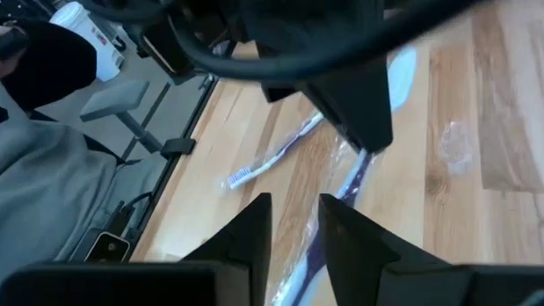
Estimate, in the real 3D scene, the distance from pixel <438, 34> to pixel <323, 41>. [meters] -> Around 0.316 m, point to point.
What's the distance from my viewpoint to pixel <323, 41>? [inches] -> Close to 4.7 in.
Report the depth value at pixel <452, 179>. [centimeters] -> Around 25.5 cm.
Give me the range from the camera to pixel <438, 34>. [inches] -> 14.0 in or so.
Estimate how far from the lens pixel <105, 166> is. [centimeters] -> About 76.8 cm from the camera.
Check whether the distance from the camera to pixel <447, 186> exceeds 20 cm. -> yes
